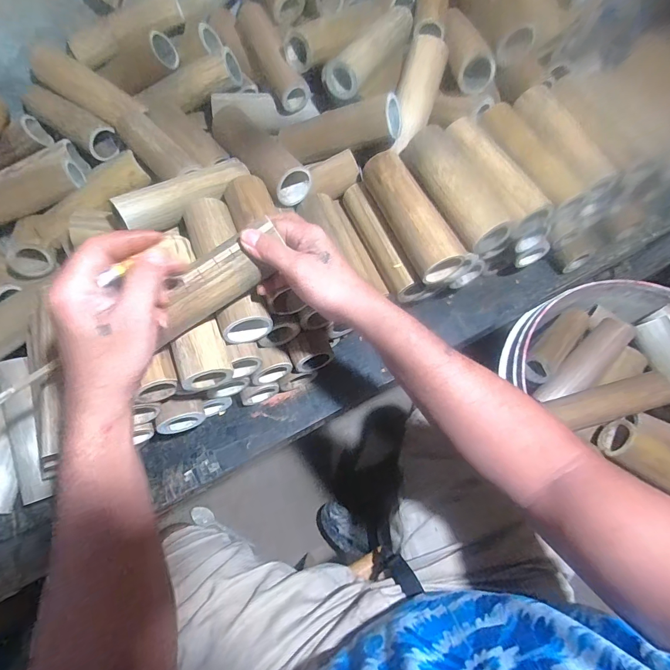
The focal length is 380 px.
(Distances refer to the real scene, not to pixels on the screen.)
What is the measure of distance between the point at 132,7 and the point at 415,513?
33.45 inches

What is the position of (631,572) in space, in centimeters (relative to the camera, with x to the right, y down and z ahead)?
(19.1, 15.2, 24.4)

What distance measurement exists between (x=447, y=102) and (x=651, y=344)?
483 millimetres

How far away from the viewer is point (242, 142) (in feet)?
1.695

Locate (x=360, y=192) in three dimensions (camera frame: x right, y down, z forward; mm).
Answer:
(35, -198, 526)

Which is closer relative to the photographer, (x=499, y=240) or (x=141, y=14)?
(x=499, y=240)

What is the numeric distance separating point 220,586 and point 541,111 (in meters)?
0.770

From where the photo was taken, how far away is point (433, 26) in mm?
550

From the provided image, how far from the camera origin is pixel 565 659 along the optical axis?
23.1 centimetres

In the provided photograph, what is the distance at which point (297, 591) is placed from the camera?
1.684 ft

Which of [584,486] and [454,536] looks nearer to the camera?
[584,486]

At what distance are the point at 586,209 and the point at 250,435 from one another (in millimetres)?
570

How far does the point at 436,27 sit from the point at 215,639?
0.876m

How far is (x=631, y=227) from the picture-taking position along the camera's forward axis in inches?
24.47

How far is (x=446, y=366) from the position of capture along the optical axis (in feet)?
1.110

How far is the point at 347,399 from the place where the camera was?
1043 millimetres

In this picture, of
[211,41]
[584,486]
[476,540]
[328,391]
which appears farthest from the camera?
[328,391]

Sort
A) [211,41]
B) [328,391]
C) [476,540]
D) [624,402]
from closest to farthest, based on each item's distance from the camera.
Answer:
[476,540] → [624,402] → [211,41] → [328,391]

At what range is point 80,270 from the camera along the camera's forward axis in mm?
257

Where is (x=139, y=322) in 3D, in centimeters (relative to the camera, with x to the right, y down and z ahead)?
(-13.7, -0.8, 26.6)

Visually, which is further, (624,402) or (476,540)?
(624,402)

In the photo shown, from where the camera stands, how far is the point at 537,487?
0.317 meters

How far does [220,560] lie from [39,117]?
0.765 metres
